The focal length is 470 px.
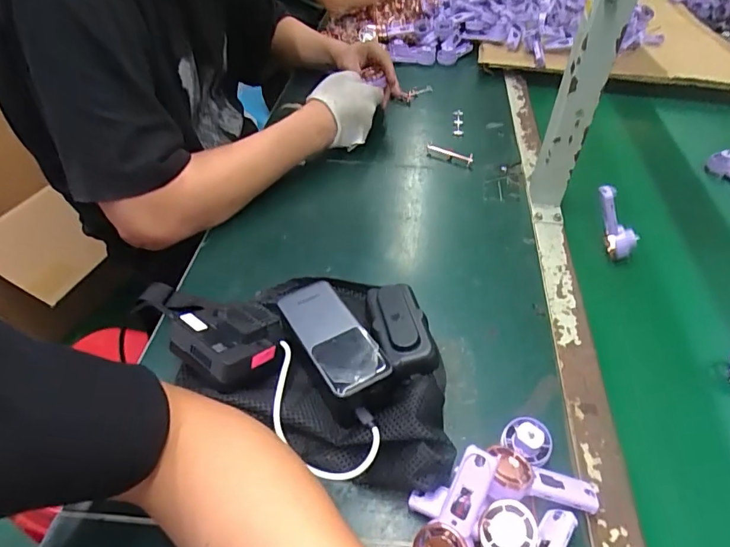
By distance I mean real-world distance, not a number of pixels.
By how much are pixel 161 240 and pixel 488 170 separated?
17.35 inches

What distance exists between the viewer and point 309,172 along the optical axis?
2.144 feet

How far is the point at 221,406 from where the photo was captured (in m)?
0.352

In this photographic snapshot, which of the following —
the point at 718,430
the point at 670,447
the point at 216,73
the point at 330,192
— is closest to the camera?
the point at 718,430

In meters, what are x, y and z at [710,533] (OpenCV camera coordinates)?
(0.348, 0.262, 0.447)

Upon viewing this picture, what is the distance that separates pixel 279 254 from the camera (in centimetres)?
55.9

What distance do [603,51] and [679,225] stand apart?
0.405 metres

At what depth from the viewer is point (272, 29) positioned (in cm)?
82.8

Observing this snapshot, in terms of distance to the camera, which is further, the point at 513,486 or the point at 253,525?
the point at 513,486

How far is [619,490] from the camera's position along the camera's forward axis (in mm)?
367

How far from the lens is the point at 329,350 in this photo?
400 millimetres

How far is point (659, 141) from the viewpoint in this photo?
78.5 cm

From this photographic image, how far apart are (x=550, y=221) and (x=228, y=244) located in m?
0.404

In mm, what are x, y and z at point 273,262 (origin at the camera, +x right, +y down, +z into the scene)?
(-104, -13, 552)

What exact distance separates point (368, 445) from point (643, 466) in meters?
0.356

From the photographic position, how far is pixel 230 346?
1.330 ft

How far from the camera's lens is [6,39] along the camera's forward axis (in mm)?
485

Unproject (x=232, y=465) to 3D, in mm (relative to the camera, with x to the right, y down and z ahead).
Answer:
(-83, 122, 306)

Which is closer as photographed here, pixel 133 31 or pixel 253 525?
pixel 253 525

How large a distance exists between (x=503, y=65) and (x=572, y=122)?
1.324ft

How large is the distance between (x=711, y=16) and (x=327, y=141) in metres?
1.212

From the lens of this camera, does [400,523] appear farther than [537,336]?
No

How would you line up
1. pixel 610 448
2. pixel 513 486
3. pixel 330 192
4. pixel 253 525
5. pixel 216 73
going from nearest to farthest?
pixel 253 525
pixel 513 486
pixel 610 448
pixel 330 192
pixel 216 73
